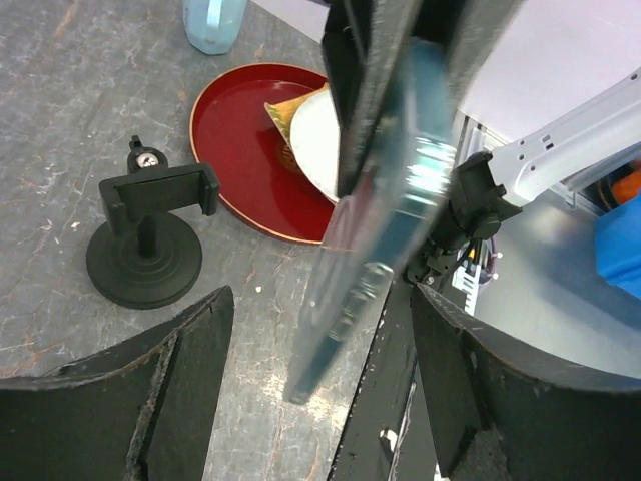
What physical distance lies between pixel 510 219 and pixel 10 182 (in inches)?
27.35

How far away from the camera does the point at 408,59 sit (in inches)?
4.17

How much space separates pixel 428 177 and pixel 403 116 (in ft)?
0.07

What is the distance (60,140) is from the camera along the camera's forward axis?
1.443 feet

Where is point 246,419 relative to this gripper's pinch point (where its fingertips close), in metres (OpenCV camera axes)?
(-0.077, 0.158, 0.238)

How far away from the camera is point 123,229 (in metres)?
0.26

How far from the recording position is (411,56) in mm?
107

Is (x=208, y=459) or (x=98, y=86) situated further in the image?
(x=98, y=86)

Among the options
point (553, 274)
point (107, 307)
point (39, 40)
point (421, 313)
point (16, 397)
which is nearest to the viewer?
point (16, 397)

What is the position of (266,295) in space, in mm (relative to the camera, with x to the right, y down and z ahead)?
(-68, 61, 452)

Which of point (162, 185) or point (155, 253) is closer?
point (162, 185)

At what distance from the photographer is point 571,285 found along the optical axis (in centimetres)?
65.3

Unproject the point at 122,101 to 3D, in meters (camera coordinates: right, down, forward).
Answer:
(-0.258, -0.177, 0.492)

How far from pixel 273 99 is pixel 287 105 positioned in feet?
0.17

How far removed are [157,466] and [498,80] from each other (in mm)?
772

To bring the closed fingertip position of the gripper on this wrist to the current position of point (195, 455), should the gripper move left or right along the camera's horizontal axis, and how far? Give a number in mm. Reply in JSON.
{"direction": "left", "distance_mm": 33}

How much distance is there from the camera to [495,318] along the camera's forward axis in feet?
1.84

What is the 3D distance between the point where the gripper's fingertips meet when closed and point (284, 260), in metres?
0.33

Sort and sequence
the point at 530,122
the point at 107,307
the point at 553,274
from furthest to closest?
the point at 530,122, the point at 553,274, the point at 107,307

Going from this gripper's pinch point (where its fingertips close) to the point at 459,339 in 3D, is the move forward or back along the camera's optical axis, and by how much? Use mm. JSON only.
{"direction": "back", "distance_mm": 60}

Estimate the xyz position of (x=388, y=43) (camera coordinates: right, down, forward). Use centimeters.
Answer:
(1.6, -5.3, 10.4)

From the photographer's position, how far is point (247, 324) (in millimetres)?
429

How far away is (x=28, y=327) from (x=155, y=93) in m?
0.32

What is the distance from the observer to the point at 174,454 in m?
0.09

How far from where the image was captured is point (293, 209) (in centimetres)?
50.5

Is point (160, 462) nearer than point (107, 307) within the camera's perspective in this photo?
Yes

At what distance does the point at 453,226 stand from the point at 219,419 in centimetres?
35.9
